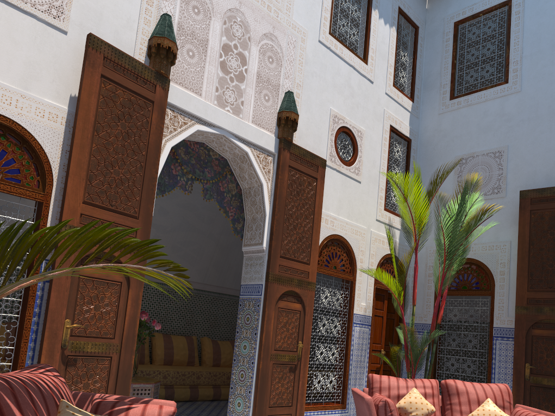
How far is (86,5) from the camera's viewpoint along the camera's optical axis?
3090 mm

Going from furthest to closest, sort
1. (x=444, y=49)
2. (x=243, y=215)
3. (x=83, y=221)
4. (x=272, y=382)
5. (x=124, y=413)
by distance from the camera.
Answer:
(x=444, y=49) → (x=243, y=215) → (x=272, y=382) → (x=83, y=221) → (x=124, y=413)

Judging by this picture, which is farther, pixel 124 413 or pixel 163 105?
pixel 163 105

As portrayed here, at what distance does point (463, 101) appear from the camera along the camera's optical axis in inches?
220

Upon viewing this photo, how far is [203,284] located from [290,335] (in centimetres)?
254

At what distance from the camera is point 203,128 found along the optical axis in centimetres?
358

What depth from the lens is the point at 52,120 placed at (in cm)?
282

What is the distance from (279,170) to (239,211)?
0.48 meters

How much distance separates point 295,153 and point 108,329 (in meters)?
2.16

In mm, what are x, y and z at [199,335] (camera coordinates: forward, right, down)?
(6014, -1012, 1645)

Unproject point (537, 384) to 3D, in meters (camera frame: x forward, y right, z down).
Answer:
(4.11, 2.35, 1.58)

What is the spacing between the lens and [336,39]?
4.89 meters

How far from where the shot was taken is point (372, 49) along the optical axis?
532cm

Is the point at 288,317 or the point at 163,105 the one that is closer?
the point at 163,105

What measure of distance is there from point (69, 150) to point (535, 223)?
4.05m

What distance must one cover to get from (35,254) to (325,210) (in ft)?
9.78

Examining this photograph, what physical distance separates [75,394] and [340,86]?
3.76 metres

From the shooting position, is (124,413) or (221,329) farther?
(221,329)

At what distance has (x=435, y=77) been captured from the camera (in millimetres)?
5960

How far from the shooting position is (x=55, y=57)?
2.90m

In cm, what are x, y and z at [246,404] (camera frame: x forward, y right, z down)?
(357, -25, 154)

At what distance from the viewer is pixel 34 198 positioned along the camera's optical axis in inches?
106

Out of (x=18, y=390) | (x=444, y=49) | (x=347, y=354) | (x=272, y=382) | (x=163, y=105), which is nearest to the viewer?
(x=18, y=390)
